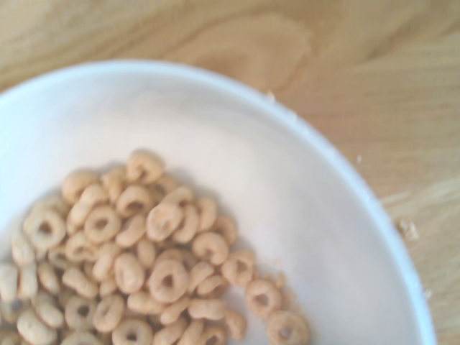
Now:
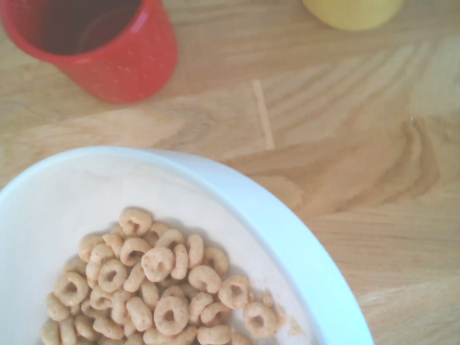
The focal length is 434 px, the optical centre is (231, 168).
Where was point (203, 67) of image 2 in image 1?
out of view
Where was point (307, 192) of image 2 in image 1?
[318, 34]
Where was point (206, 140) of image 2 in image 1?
out of view
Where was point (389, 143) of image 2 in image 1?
out of view
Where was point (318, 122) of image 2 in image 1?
out of view
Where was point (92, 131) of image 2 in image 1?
out of view
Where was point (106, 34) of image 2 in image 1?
out of view
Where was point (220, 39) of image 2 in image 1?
out of view
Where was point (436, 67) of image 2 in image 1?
out of view
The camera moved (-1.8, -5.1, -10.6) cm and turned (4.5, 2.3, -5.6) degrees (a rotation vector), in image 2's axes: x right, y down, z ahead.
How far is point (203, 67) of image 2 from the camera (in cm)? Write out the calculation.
Same point in image 1: out of view, so can't triangulate
Estimated depth ≈ 30.4 cm
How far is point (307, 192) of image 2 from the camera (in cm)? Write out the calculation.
Same point in image 1: (318, 34)
Lens distortion: small
With the camera's turn undone = (318, 34) rotated by (-4.5, -2.3, 5.6) degrees = (309, 79)
Shift in y = 79 - 192 = -113 px
Pixels from centre = 79 - 168 = -89 px
Depth = (focal length × move down - pixels from centre × move ahead) / shift = (434 × (-5.1) - (-89) × (-10.6)) / (-113) = (-2213.4 - 943.4) / (-113) = -3156.8 / (-113) = 27.9 cm
